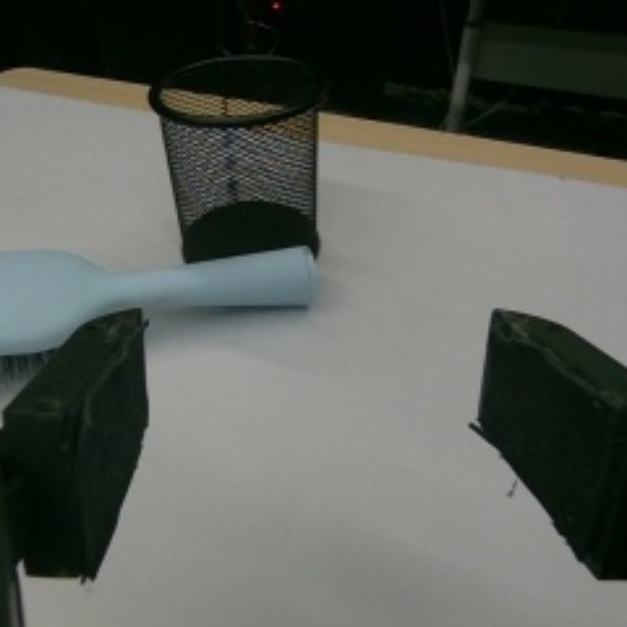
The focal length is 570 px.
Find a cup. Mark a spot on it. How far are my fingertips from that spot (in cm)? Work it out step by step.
Where the fingertips would meet: at (310, 345), depth ≈ 11.2 cm
Cup: at (233, 194), depth ≈ 27.9 cm
Forward = object depth − fingertip depth = 27.9 − 11.2 = 16.7 cm
Right of the fingertips ≈ -2.4 cm
Down from the fingertips ≈ -6.4 cm
Distance = √(forward² + right² + down²) = √(16.7² + (-2.4)² + (-6.4)²) = 18.0 cm
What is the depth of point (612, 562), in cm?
7.0
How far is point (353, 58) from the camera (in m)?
1.701
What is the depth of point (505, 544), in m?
0.205
